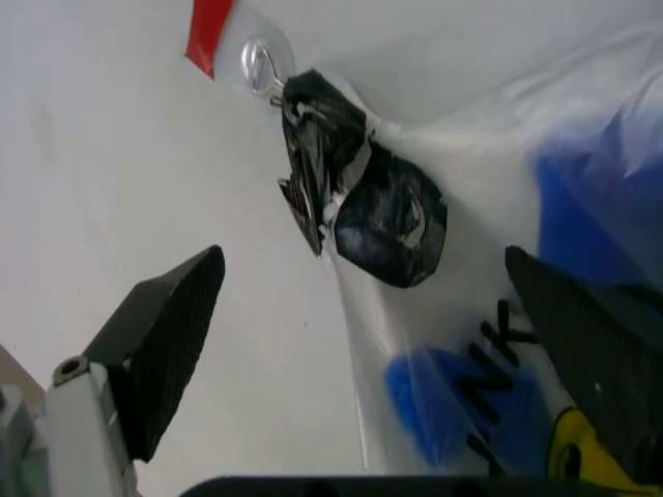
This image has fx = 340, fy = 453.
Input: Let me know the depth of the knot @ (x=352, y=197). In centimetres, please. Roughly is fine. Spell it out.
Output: seventeen centimetres
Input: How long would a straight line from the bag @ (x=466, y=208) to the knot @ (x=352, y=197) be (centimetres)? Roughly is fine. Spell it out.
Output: five centimetres
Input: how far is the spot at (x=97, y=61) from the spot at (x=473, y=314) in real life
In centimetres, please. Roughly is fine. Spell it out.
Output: thirty-two centimetres
